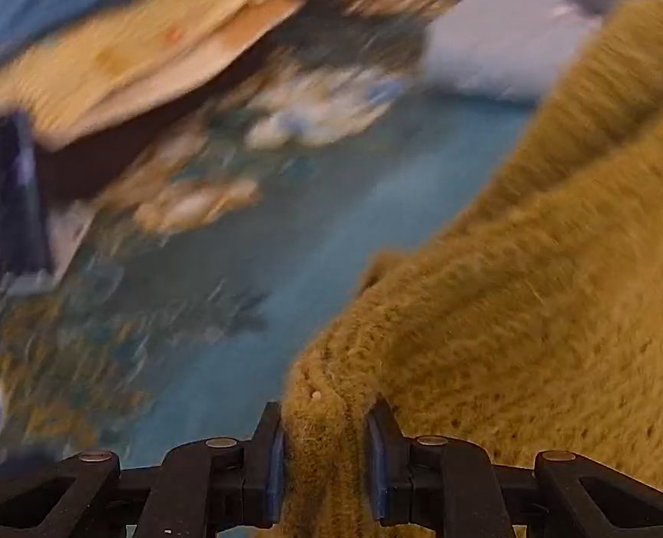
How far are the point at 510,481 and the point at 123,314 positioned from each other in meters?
0.411

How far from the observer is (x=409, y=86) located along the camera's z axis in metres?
0.660

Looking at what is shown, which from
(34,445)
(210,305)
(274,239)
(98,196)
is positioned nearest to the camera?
(34,445)

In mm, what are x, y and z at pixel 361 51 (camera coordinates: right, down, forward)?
(43, -313, 785)

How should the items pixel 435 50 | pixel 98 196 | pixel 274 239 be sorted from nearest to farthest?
pixel 274 239
pixel 435 50
pixel 98 196

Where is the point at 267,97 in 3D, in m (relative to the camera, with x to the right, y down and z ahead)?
(-0.083, -0.225, 0.728)

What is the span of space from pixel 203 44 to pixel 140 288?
36.8 centimetres

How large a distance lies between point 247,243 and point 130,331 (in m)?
0.124

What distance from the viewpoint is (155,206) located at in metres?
0.577

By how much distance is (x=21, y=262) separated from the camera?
0.496 metres

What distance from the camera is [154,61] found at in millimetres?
627

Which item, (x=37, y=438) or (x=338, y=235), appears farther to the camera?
(x=338, y=235)

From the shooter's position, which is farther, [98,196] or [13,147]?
[98,196]

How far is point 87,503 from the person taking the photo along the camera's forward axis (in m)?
0.072

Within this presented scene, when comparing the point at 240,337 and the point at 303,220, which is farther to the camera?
the point at 303,220

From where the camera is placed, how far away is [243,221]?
20.34 inches

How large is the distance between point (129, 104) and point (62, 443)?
0.408m

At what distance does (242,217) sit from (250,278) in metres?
0.096

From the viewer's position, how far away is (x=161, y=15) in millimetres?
640

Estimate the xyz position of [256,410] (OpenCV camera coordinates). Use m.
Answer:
(-0.045, 0.085, 0.338)

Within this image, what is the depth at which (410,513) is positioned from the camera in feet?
0.300

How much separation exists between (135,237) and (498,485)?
0.511m

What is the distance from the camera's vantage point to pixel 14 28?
20.91 inches
